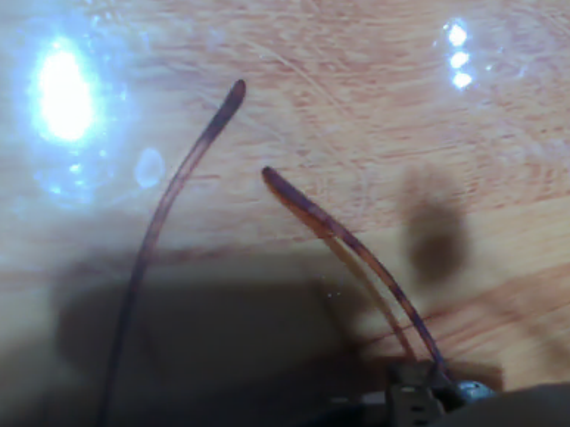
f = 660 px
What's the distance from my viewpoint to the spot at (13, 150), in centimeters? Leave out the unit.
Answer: 19
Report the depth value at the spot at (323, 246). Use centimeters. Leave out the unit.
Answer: 22
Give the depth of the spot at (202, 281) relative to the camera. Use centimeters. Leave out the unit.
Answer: 21
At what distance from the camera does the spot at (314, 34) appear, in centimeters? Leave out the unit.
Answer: 22
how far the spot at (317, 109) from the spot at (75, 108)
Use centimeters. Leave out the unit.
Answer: 7
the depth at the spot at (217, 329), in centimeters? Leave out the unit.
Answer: 21
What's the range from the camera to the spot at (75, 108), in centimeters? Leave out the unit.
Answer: 20
